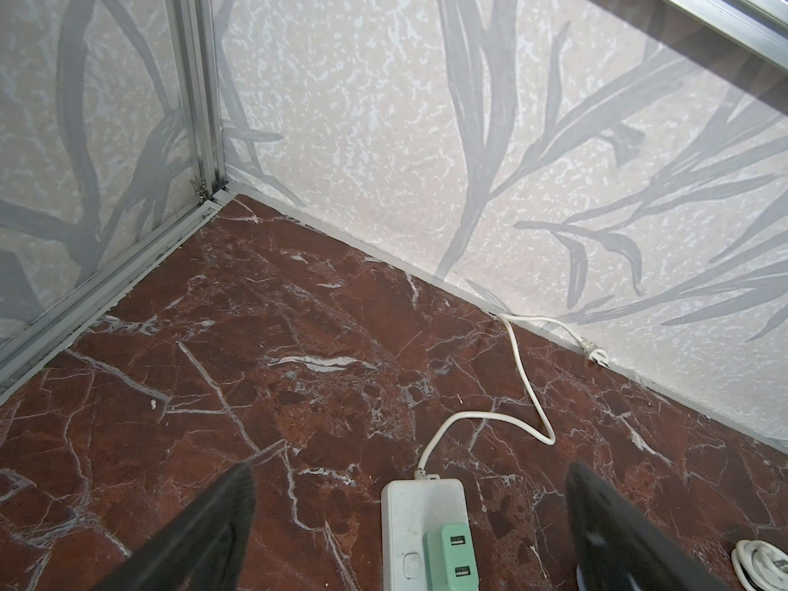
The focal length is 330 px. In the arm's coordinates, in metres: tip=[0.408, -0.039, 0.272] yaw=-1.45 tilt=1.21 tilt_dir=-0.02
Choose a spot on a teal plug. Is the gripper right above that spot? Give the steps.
Teal plug: pixel (448, 542)
Going straight down, the gripper lands at: (300, 566)
Gap right in the picture ≈ 0.101 m
Gap up in the picture ≈ 0.010 m
Picture right, in the arm's axes = (cos(yaw), sin(yaw)) = (cos(-1.45), sin(-1.45)) = (0.121, -0.993)
Picture up, in the arm's axes = (-sin(yaw), cos(yaw)) = (0.993, 0.121)
Move = gap right * picture right + gap up * picture up = 0.101 * (0.121, -0.993) + 0.010 * (0.993, 0.121) = (0.022, -0.099) m
Target = tip + move = (0.408, -0.039) + (0.022, -0.099) = (0.430, -0.138) m
Length of the move = sqrt(0.022^2 + (-0.099)^2) = 0.101 m
Lined up (within 0.02 m)? 0.101 >= 0.02, so no
